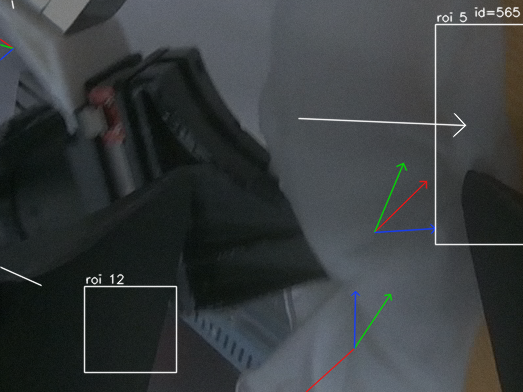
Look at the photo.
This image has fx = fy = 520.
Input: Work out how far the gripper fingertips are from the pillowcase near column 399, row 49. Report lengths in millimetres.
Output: 45 mm
